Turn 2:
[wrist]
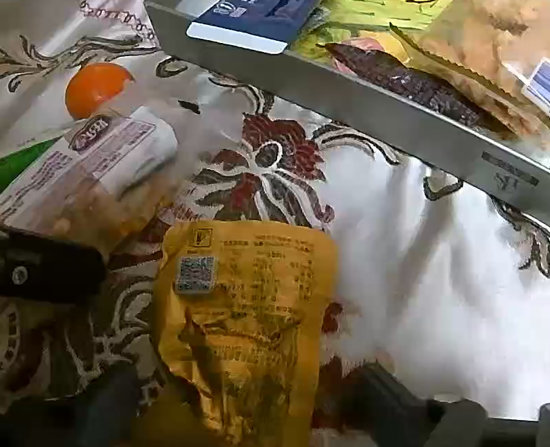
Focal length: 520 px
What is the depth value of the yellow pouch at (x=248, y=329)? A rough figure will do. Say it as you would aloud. sixteen centimetres
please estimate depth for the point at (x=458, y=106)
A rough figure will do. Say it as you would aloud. twenty-one centimetres
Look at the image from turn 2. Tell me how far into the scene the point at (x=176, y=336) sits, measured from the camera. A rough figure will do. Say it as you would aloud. fifteen centimetres
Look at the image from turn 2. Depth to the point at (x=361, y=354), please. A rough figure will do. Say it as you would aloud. sixteen centimetres
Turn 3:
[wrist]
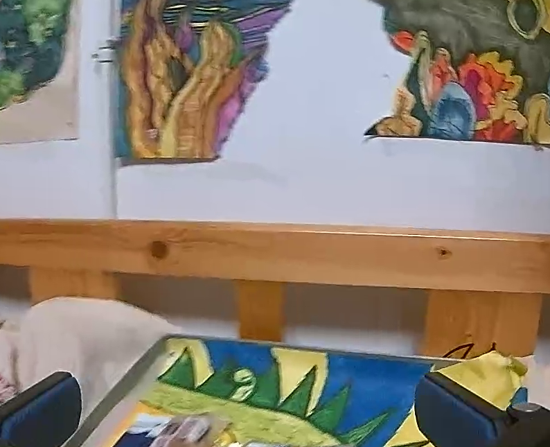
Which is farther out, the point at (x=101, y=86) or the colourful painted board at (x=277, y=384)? the point at (x=101, y=86)
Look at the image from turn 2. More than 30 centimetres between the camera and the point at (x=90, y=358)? no
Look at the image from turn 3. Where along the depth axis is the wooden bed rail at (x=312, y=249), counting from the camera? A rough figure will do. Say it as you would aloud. forty-nine centimetres
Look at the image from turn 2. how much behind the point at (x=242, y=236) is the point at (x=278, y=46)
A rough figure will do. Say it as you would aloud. three centimetres
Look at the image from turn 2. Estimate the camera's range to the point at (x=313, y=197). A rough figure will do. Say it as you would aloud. nineteen centimetres
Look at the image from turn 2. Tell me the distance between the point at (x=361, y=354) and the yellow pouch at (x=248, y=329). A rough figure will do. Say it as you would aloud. four centimetres
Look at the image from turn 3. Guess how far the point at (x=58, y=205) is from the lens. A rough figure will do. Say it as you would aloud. sixty-two centimetres
